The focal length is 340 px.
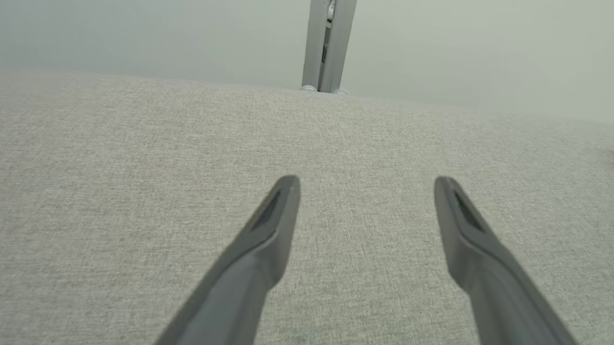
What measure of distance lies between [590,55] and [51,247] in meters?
1.005

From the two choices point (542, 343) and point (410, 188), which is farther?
point (410, 188)

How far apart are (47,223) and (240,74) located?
49.3 cm

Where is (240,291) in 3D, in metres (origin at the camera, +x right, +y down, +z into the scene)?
(-0.013, 0.025, 0.072)

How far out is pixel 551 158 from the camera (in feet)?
1.023

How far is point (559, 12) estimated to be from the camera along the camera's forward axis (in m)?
0.623

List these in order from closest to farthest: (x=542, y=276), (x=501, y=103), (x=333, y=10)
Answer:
(x=542, y=276) → (x=333, y=10) → (x=501, y=103)

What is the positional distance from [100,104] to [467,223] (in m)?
0.302

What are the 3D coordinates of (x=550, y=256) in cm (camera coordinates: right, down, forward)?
(16.5, 5.8, 20.4)

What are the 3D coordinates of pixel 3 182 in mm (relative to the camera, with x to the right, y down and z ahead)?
(-174, 6, 211)

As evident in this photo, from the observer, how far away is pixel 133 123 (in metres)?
0.271

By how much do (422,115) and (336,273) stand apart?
0.787 feet

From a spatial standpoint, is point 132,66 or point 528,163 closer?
point 528,163

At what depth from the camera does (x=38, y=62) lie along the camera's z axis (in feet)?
1.916

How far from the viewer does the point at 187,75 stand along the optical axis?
0.627 metres

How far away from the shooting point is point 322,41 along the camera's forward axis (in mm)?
622

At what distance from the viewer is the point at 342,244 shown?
0.648ft

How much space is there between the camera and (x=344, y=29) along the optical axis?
611 mm

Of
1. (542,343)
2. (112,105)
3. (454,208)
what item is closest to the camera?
(542,343)

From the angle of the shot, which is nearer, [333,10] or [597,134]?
[597,134]

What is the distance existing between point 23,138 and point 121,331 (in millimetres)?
169

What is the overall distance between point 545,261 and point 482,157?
11.7cm

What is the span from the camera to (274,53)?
0.622 m
